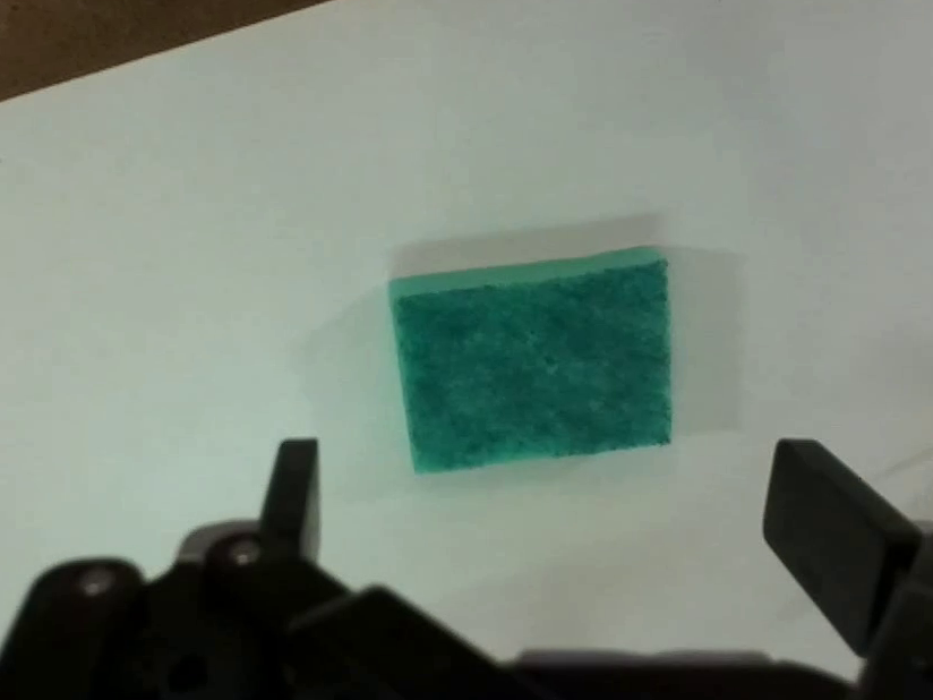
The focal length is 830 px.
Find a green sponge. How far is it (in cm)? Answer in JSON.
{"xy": [531, 339], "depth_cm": 26.6}
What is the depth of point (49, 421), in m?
0.273
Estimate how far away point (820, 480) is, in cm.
14.2
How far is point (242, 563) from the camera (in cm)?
11.2
